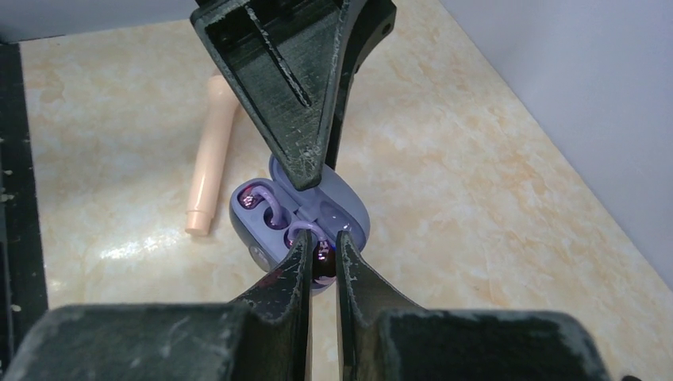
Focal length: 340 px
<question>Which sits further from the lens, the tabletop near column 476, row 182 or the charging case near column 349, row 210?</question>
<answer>The tabletop.</answer>
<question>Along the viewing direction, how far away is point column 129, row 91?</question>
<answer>469 mm.</answer>
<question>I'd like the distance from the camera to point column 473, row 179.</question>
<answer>494 mm.</answer>
